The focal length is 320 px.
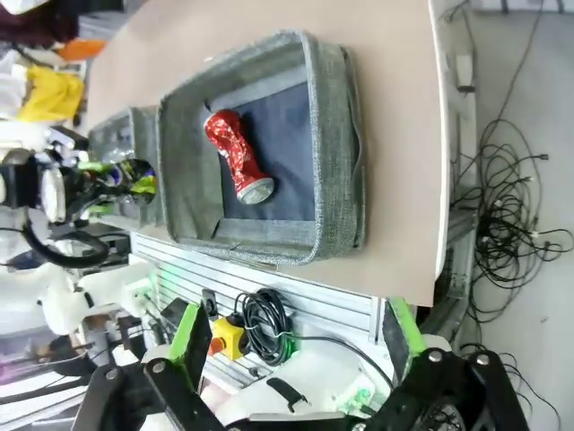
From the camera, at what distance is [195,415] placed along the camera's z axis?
3.18 inches

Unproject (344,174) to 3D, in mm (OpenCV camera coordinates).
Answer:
(52, -43, 291)

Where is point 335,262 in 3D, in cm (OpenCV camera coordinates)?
(5.5, 4.6, 36.8)

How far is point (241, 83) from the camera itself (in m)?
0.399

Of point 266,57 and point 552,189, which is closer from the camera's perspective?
point 266,57

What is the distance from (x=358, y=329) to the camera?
0.522 m

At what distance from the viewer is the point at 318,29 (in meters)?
0.336

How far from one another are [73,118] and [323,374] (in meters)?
2.704

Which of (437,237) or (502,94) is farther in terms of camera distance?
(502,94)

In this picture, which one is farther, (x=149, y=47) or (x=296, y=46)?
(x=149, y=47)

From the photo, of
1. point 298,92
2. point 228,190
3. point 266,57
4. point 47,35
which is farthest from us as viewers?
point 47,35

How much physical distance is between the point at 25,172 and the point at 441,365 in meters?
0.425

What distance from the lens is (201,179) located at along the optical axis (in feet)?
1.618

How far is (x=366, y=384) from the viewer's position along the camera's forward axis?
487 millimetres

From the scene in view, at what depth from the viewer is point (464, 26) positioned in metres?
0.870

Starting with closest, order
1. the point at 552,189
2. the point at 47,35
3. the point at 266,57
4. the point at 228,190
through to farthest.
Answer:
the point at 266,57, the point at 228,190, the point at 552,189, the point at 47,35

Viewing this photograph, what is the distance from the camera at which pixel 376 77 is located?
0.300 meters

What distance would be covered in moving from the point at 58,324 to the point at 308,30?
3.375ft

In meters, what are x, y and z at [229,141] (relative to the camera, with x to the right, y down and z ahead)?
(-0.074, -0.102, 0.398)

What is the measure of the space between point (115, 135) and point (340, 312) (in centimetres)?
64.8

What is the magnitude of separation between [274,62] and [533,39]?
1004 mm

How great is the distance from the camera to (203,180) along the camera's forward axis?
49.4 centimetres

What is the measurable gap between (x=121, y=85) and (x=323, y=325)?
0.788m
